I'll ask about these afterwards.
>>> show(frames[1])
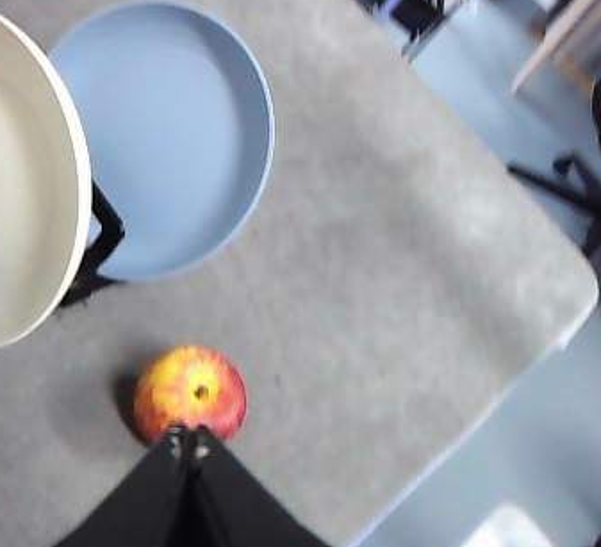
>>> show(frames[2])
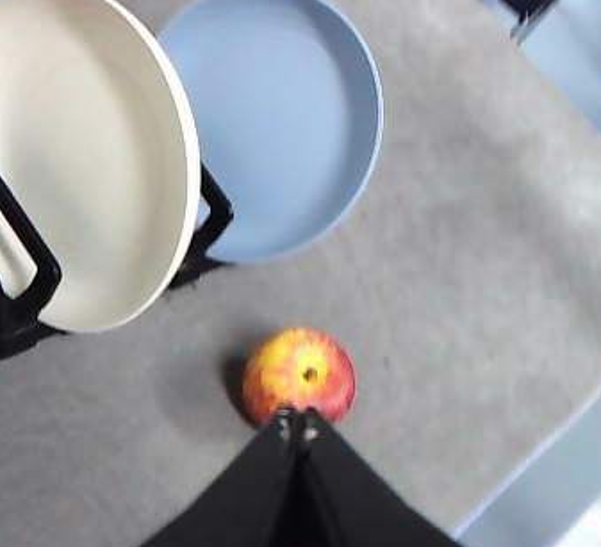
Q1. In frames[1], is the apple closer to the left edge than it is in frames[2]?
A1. Yes.

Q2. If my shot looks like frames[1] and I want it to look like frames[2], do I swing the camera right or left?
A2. Left.

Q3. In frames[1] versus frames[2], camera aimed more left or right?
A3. Right.

